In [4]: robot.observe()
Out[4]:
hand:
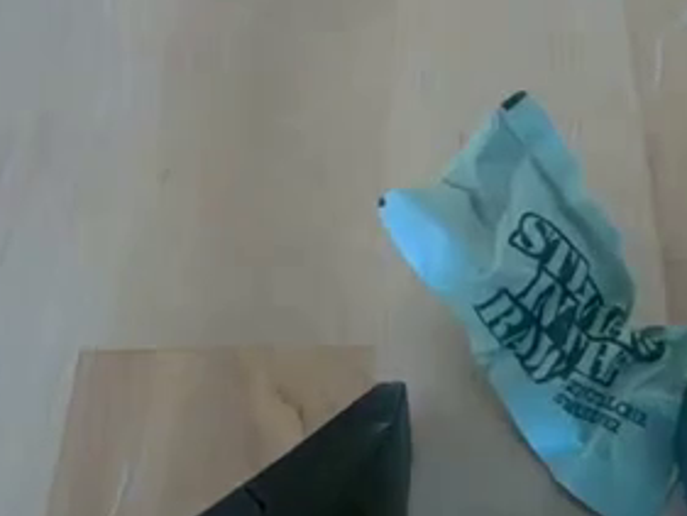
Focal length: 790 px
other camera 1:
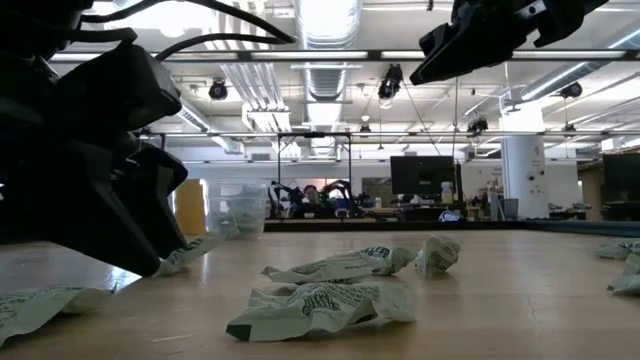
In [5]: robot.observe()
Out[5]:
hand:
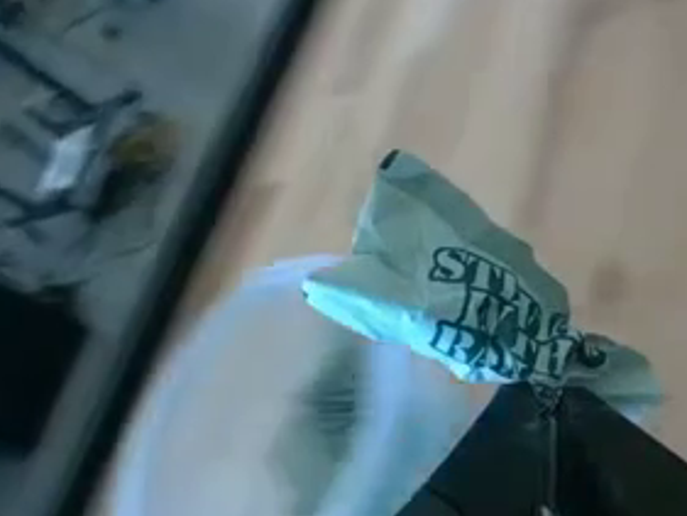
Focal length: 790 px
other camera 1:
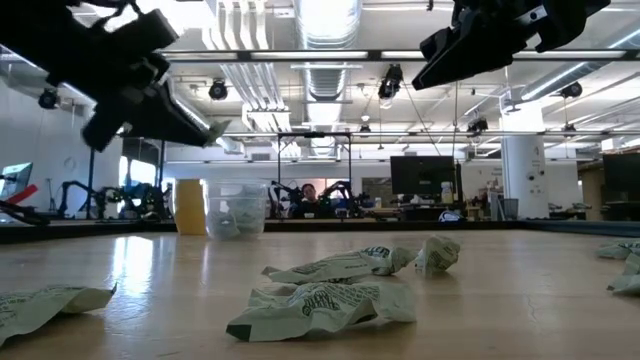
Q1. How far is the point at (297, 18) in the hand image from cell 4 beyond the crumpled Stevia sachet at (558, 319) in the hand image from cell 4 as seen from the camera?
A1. Along the optical axis, the point at (297, 18) in the hand image from cell 4 is offset behind the crumpled Stevia sachet at (558, 319) in the hand image from cell 4 by 1.7 inches.

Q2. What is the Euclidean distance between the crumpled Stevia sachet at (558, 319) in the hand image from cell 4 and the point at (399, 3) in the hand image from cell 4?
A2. The crumpled Stevia sachet at (558, 319) in the hand image from cell 4 and the point at (399, 3) in the hand image from cell 4 sit about 2.8 inches from each other.

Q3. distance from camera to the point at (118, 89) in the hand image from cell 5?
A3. The distance between the lens and the point at (118, 89) in the hand image from cell 5 is 142.7 inches.

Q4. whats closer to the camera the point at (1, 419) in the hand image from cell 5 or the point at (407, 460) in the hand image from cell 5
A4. Out of the point at (1, 419) in the hand image from cell 5 and the point at (407, 460) in the hand image from cell 5, closest to the camera is the point at (407, 460) in the hand image from cell 5.

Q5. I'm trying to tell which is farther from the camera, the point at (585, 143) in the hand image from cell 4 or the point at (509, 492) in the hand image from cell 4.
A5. Of the point at (585, 143) in the hand image from cell 4 and the point at (509, 492) in the hand image from cell 4, the more remote from the camera is the point at (585, 143) in the hand image from cell 4.

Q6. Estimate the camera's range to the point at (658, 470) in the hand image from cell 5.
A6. The point at (658, 470) in the hand image from cell 5 appears at a camera distance of 2.9 inches.

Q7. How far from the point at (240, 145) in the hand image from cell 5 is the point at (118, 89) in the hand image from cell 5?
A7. Measured point to point, the point at (118, 89) in the hand image from cell 5 and the point at (240, 145) in the hand image from cell 5 are 129.9 inches apart.

